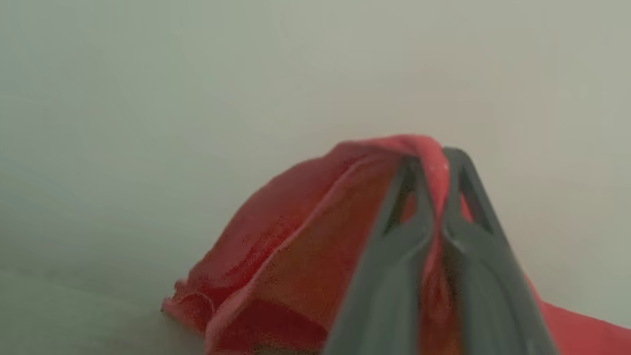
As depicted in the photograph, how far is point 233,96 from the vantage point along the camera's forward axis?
0.330m

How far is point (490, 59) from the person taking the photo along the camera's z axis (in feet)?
1.066

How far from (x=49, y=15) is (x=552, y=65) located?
0.336m

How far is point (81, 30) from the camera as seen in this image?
0.984ft

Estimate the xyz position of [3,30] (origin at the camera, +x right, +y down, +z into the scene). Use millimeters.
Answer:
(-177, -85, 297)

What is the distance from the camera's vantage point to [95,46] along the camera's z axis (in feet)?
1.000

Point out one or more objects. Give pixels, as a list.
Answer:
- garment (278, 255)

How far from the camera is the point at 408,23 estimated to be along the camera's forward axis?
311mm

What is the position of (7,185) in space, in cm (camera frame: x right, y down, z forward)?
(-20.3, 0.4, 35.3)

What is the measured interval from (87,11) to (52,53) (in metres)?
0.034

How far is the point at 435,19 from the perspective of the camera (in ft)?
1.013

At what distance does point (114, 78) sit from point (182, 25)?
5.4 centimetres

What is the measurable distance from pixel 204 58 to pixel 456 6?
171 millimetres

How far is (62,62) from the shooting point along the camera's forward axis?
309 mm

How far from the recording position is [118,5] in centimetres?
29.4
